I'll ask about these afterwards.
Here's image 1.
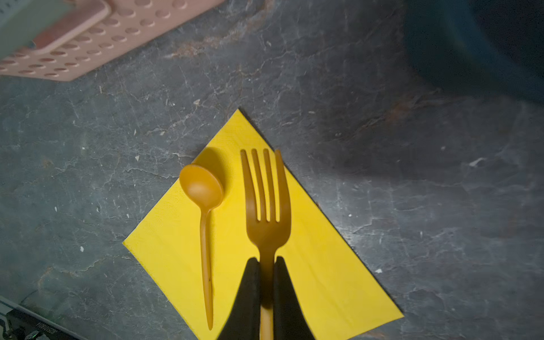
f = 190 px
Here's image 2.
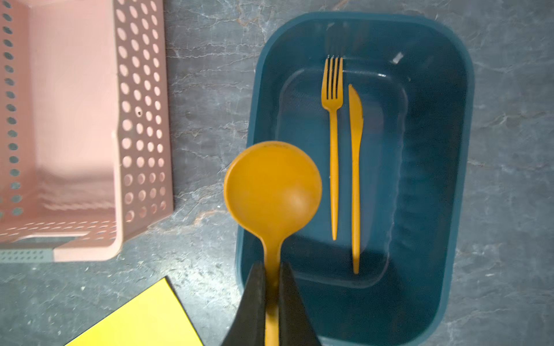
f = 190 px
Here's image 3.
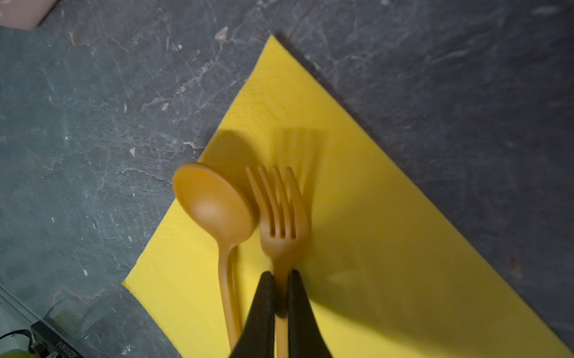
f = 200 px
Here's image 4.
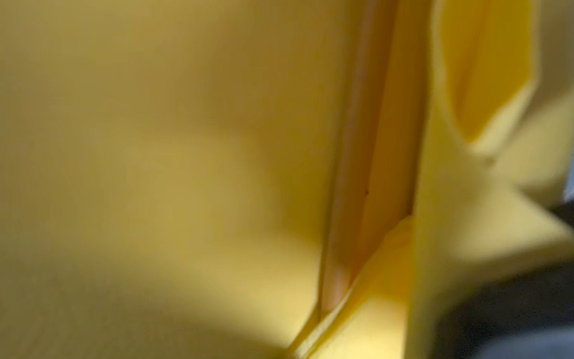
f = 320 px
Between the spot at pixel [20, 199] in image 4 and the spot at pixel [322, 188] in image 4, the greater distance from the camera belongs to the spot at pixel [322, 188] in image 4.
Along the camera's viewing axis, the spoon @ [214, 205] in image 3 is 90 millimetres out.
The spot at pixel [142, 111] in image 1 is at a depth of 182 millimetres.
